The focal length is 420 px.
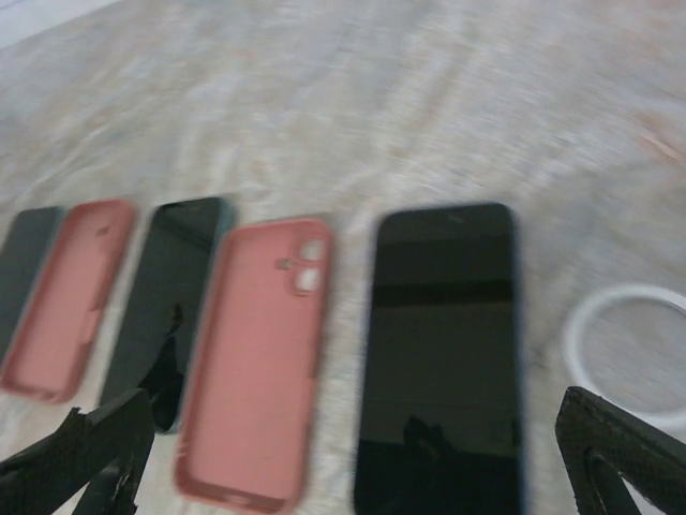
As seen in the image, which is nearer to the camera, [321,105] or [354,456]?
[354,456]

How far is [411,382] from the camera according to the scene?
18.5 centimetres

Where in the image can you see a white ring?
[632,349]

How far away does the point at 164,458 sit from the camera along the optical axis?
0.752 ft

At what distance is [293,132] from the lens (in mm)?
287

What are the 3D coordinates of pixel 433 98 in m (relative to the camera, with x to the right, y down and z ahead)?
(0.052, -0.096, 0.250)

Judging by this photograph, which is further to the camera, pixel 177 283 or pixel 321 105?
pixel 321 105

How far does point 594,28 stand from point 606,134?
70 millimetres

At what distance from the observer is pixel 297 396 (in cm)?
21.0

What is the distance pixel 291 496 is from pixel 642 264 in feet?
0.607

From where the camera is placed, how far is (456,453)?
169mm

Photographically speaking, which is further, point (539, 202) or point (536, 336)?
point (539, 202)

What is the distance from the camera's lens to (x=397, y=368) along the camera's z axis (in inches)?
7.49

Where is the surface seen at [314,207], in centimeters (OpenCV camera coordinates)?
(-2.0, -3.0, 25.4)

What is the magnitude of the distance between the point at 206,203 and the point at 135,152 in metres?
0.125

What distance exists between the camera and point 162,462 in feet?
0.751

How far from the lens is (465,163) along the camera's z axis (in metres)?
0.225

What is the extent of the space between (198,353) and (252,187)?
11.3 cm
